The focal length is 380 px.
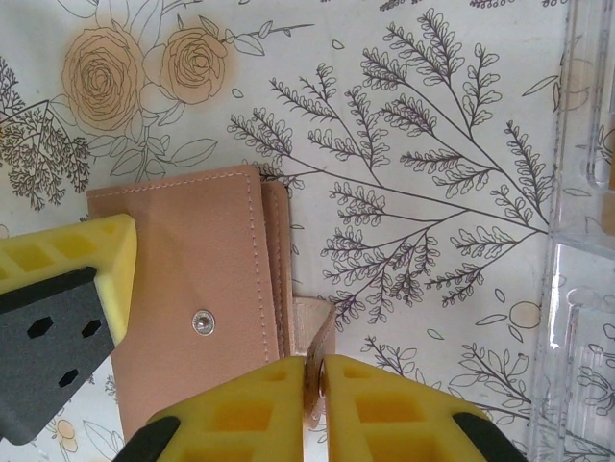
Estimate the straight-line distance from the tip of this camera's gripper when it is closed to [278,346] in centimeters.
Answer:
3.9

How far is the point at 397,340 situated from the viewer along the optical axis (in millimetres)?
127

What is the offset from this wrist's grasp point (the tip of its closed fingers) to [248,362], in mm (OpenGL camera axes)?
(-23, -11, -39)

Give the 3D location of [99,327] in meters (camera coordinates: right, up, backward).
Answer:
(-0.062, -0.028, -0.109)

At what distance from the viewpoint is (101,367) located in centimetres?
16.9

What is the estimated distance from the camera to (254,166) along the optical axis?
124 mm

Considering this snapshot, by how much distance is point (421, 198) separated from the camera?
0.387ft

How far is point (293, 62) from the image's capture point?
12.3 cm

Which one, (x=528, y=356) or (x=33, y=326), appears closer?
(x=33, y=326)

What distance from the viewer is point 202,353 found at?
5.39 inches

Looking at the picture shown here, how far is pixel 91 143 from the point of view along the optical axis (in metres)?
0.151

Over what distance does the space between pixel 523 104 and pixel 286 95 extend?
7.2 centimetres

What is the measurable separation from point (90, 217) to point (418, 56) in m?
0.129

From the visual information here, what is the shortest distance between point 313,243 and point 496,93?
0.237 feet

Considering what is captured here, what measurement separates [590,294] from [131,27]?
178 mm

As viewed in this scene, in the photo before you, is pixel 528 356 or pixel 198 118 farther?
pixel 198 118

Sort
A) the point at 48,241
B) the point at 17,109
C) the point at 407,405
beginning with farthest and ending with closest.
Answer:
1. the point at 17,109
2. the point at 48,241
3. the point at 407,405

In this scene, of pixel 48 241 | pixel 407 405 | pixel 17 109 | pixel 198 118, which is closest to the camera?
pixel 407 405

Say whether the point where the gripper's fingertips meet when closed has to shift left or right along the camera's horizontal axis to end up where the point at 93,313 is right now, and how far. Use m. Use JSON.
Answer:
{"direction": "left", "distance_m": 0.062}

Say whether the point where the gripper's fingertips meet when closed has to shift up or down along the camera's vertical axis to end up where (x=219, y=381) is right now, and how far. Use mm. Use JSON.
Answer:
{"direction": "down", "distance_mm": 20}

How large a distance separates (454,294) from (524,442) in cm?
5.4

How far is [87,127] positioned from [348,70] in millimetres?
108

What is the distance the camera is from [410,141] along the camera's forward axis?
4.58 inches

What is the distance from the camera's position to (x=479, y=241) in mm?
115

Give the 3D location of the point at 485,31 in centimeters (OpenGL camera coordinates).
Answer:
(5.0, 5.7, -10.6)

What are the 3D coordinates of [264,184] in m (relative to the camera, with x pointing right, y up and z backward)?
(-0.016, 0.016, -0.130)
